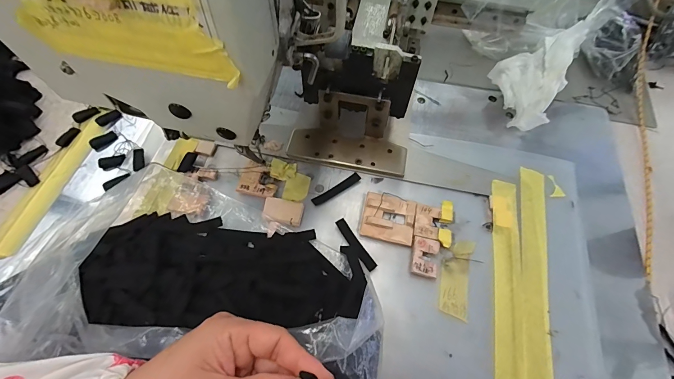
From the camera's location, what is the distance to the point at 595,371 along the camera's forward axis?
0.251 m

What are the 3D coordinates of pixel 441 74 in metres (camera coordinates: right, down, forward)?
(0.132, -0.145, 0.404)

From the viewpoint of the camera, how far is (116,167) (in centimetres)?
33.2

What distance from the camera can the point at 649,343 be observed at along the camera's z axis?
0.872 ft

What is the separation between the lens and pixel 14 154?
33.7cm

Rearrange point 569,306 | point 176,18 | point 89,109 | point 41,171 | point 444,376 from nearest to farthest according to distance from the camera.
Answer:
point 176,18 < point 444,376 < point 569,306 < point 41,171 < point 89,109

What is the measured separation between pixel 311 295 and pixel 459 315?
0.125 meters

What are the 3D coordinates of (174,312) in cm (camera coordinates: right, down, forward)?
(-12.1, 9.1, 23.7)

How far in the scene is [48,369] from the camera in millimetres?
185

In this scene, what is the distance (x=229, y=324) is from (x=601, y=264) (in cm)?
32.3

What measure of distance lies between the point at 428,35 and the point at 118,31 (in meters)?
0.394

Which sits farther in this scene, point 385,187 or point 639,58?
point 639,58

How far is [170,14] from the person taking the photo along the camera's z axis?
0.434 feet

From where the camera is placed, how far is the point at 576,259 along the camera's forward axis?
0.297 metres

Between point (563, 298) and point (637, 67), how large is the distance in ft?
1.060

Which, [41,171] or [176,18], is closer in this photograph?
[176,18]

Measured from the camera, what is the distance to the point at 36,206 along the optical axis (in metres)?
0.316

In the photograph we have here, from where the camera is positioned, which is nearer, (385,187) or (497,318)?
(497,318)

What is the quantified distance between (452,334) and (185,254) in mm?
233

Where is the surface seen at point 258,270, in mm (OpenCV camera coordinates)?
(-64, 67, 264)

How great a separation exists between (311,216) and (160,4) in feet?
0.693

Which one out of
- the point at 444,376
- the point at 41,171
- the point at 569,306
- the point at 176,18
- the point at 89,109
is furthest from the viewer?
the point at 89,109

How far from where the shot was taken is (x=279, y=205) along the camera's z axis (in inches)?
12.02
